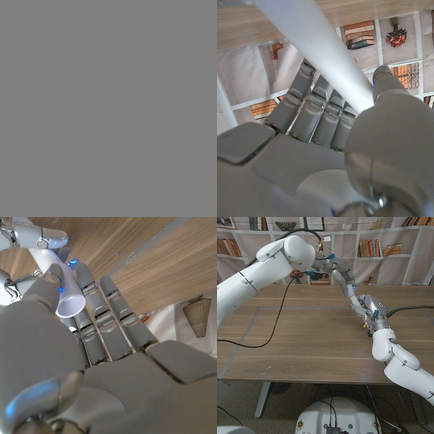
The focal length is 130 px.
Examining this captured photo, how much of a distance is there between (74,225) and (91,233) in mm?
45

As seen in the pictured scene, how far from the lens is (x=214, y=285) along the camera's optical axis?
0.478 meters

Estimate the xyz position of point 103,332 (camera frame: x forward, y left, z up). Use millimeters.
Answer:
(115, 5, -5)

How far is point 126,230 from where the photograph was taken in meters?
0.337

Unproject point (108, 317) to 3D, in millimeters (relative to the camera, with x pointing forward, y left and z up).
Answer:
(118, 1, 6)

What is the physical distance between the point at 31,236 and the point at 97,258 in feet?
0.928

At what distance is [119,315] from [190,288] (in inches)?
17.93

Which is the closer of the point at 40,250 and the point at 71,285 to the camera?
the point at 71,285

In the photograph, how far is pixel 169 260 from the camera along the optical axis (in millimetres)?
406

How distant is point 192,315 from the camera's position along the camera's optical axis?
507mm

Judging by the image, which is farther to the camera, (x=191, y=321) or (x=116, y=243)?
(x=191, y=321)

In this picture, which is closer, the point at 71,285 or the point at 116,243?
the point at 71,285

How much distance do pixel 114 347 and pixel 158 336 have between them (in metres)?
0.489

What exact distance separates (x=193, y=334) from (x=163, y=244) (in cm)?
27.4

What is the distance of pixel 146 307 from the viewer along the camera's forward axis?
0.593 meters

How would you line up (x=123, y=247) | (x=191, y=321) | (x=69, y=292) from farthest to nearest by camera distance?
1. (x=191, y=321)
2. (x=123, y=247)
3. (x=69, y=292)

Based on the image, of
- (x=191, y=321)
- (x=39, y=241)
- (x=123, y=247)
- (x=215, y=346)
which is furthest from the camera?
(x=191, y=321)

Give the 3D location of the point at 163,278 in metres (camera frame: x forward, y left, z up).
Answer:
(0.458, -0.163, 0.134)

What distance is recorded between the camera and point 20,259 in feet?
1.328

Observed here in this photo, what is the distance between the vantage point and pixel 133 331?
0.110 m

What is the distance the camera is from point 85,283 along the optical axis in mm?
128

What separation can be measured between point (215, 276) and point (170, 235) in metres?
0.195

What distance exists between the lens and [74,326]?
0.134m
